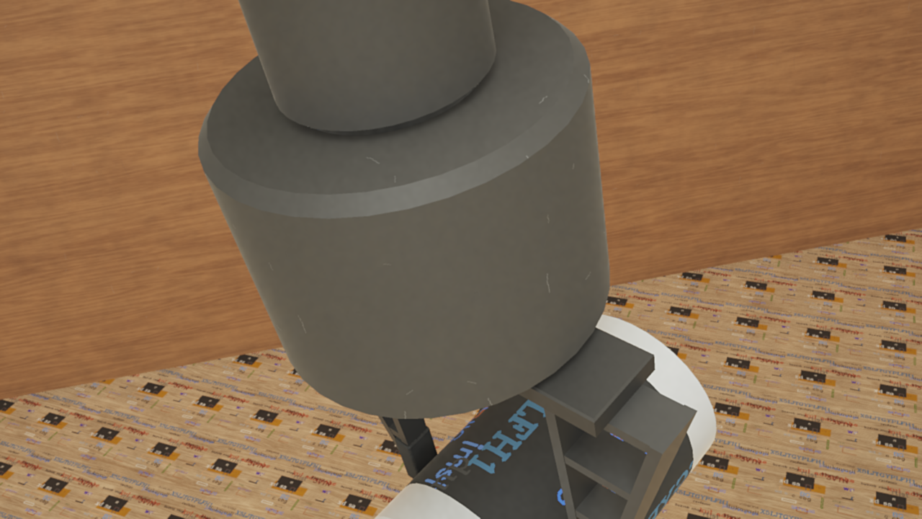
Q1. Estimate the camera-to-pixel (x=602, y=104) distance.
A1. 1.930 meters from the camera.

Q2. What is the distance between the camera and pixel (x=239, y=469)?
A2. That's 1.770 meters.

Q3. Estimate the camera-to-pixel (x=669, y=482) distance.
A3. It's about 0.292 meters away.

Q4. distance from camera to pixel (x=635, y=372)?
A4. Estimated at 0.193 meters.

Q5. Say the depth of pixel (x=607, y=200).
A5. Looks like 2.061 meters.

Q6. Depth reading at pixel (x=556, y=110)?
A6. It's about 0.164 meters away.

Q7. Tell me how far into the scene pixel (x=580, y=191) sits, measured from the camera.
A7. It's roughly 0.177 meters from the lens.

